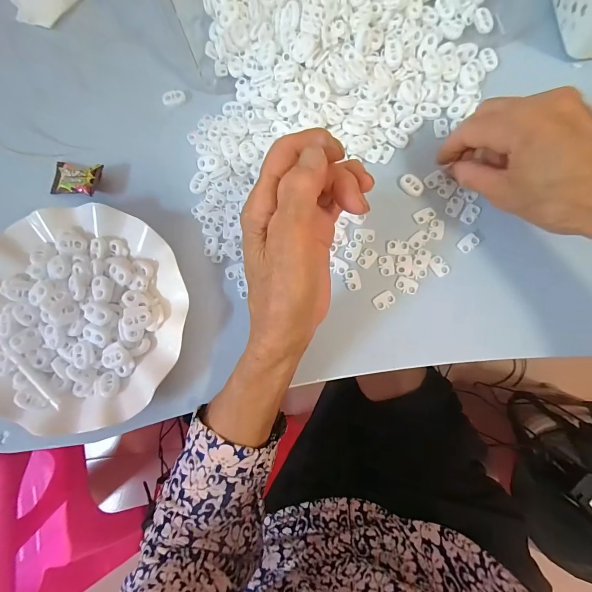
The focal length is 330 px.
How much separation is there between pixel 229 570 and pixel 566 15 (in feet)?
1.792

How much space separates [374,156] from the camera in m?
0.301

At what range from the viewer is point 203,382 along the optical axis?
279 mm

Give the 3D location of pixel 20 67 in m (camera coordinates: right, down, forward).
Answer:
(-0.281, -0.233, 0.336)

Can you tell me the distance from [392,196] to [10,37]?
0.423 meters

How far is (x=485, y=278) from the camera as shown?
28.1 centimetres

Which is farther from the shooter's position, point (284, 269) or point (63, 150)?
point (63, 150)

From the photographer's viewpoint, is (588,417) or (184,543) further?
(588,417)

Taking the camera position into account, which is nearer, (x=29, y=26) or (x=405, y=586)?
(x=405, y=586)

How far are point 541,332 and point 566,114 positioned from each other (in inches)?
6.34

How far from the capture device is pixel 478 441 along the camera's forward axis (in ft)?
1.370

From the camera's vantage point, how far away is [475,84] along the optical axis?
29.7 centimetres

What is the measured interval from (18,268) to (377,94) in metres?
0.346

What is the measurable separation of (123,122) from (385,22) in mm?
267

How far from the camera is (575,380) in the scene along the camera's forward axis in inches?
46.40

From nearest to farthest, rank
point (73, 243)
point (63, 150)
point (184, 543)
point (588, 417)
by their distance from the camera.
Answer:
point (184, 543) < point (73, 243) < point (63, 150) < point (588, 417)

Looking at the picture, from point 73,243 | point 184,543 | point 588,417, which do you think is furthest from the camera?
point 588,417

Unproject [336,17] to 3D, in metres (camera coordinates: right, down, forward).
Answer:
(0.036, -0.247, 0.293)

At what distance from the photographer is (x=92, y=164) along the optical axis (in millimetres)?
306

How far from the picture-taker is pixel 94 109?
1.080 feet

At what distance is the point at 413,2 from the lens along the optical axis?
301mm

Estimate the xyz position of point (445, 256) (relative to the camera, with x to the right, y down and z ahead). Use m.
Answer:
(0.129, -0.034, 0.285)

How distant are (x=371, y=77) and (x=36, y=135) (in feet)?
1.067
